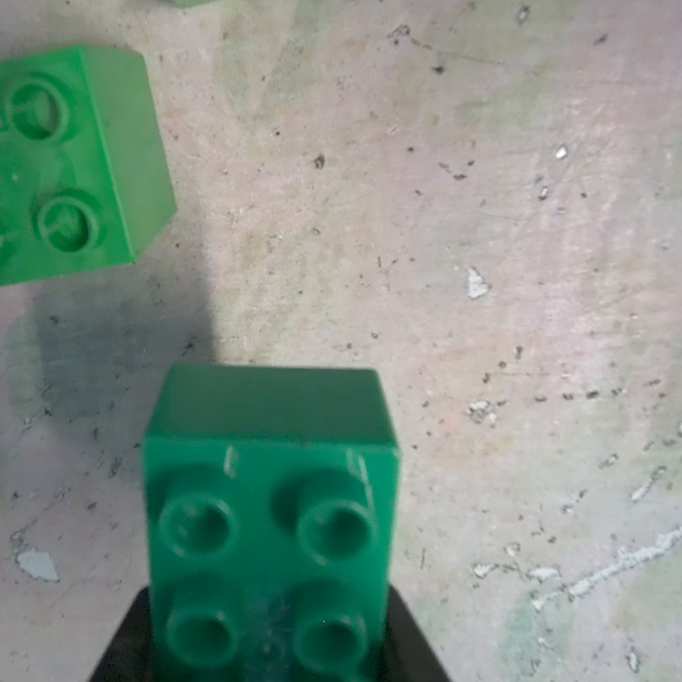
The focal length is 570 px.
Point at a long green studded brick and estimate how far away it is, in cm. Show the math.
Position in the image: (270, 447)
Edges: (149, 552), (389, 552)
Size in the image = 389 − 149 = 240 px
True size ≈ 3.1 cm
Depth = focal length × true size ÷ size in the image = 570 × 3.1 ÷ 240 = 7.4 cm
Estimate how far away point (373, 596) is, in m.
0.08
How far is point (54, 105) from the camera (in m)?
0.08
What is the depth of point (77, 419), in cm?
14.1
